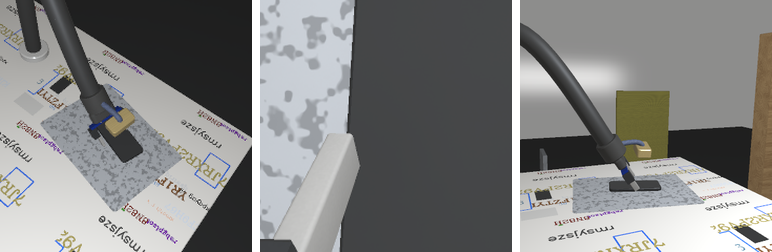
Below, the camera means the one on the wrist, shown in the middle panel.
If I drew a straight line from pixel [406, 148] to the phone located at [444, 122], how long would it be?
Estimated: 0.7 in.

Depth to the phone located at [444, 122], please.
Approximately 3.6 in.

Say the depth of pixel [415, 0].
About 3.5 in from the camera.

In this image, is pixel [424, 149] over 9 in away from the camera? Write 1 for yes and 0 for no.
0

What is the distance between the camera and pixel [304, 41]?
The camera is 4.5 in from pixel [304, 41].

